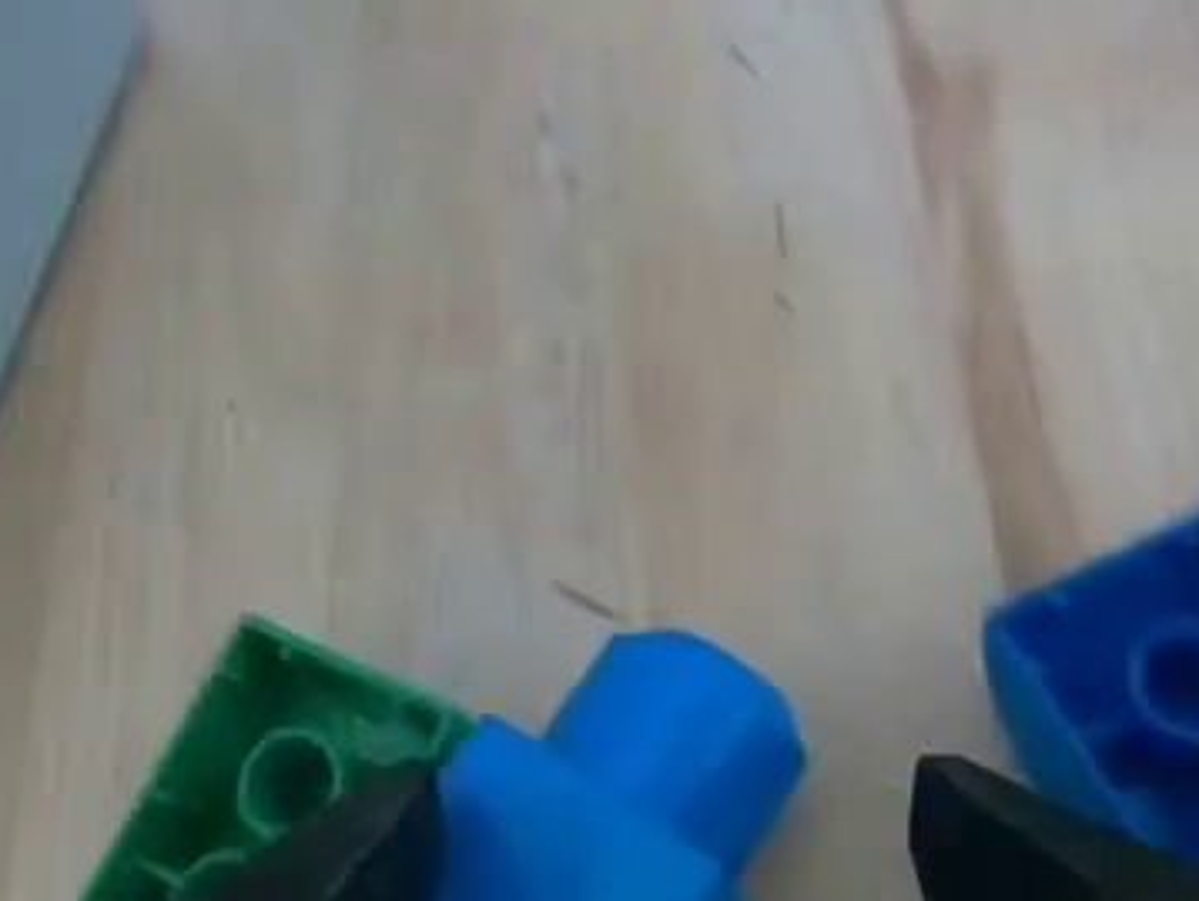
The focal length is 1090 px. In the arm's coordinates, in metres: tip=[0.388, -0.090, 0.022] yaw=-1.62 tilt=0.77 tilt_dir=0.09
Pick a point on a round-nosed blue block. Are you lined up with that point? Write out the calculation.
Round-nosed blue block: at (611, 845)
Where the gripper would land if it went straight down: (671, 807)
Offset right in the image ≈ -0.006 m
Offset up in the image ≈ -0.004 m
Image right, in the arm's axes = (cos(yaw), sin(yaw)) = (cos(-1.62), sin(-1.62)) = (-0.049, -0.999)
Image up, in the arm's axes = (-sin(yaw), cos(yaw)) = (0.999, -0.049)
Move = offset right * image right + offset up * image up = -0.006 * (-0.049, -0.999) + (-0.004) * (0.999, -0.049) = (-0.004, 0.006) m
Target = tip + move = (0.388, -0.090) + (-0.004, 0.006) = (0.384, -0.084) m
Distance to move = sqrt((-0.004)^2 + 0.006^2) = 0.007 m
Lined up (within 0.02 m)? 0.007 < 0.02, so yes
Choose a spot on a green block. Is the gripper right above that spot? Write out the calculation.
Green block: at (242, 795)
Where the gripper would land if it went straight down: (671, 807)
Offset right in the image ≈ -0.050 m
Offset up in the image ≈ 0.004 m
Image right, in the arm's axes = (cos(yaw), sin(yaw)) = (cos(-1.62), sin(-1.62)) = (-0.049, -0.999)
Image up, in the arm's axes = (-sin(yaw), cos(yaw)) = (0.999, -0.049)
Move = offset right * image right + offset up * image up = -0.050 * (-0.049, -0.999) + 0.004 * (0.999, -0.049) = (0.006, 0.050) m
Target = tip + move = (0.388, -0.090) + (0.006, 0.050) = (0.394, -0.040) m
Distance to move = sqrt(0.006^2 + 0.050^2) = 0.050 m
Lined up (within 0.02 m)? 0.050 >= 0.02, so no
